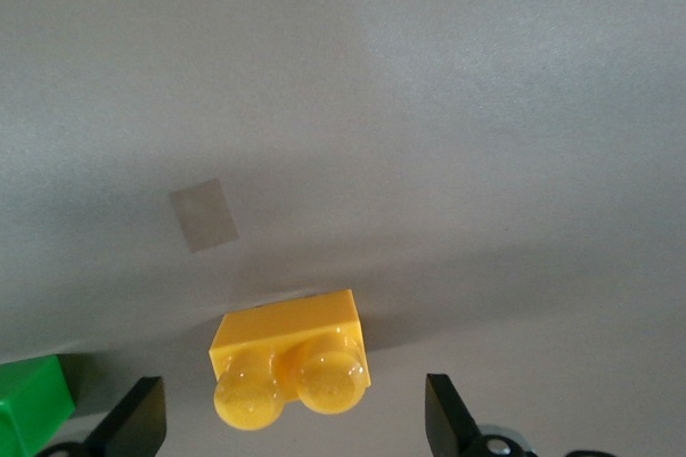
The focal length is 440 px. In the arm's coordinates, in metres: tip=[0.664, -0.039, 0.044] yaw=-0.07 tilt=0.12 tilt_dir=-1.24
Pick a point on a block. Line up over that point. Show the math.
Block: at (279, 353)
Where the gripper would land: (297, 365)
Gap right in the image ≈ -0.008 m
Gap up in the image ≈ -0.001 m
Image right, in the arm's axes = (cos(yaw), sin(yaw)) = (cos(-0.07), sin(-0.07)) = (0.998, -0.070)
Image up, in the arm's axes = (-sin(yaw), cos(yaw)) = (0.070, 0.998)
Move = gap right × image right + gap up × image up = -0.008 × (0.998, -0.070) + (-0.001) × (0.070, 0.998) = (-0.008, 0.000) m
Target = tip + move = (0.664, -0.039) + (-0.008, 0.000) = (0.656, -0.039) m
Distance to move = √((-0.008)² + 0.000²) = 0.008 m
Lined up before the move (within 0.02 m)? 0.008 < 0.02, so yes
